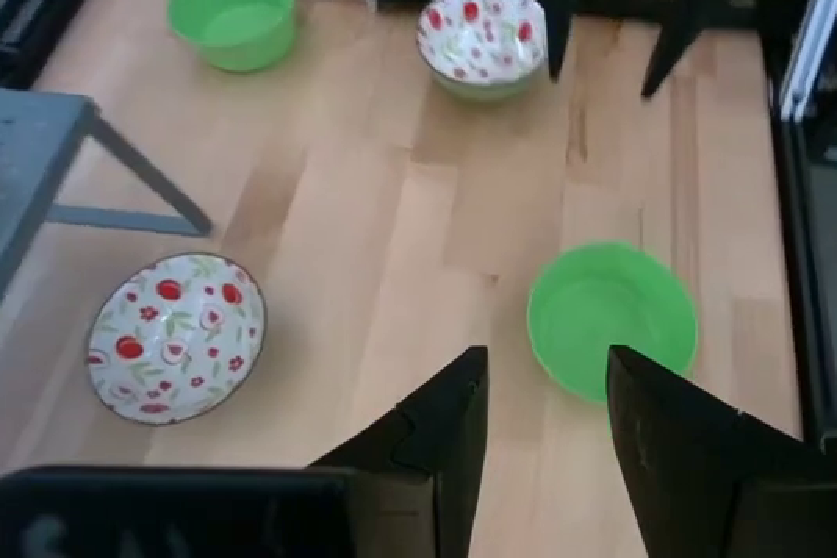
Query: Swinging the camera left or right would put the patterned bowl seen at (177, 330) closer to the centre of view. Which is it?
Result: Left.
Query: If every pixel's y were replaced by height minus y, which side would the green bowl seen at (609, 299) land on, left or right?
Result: Right.
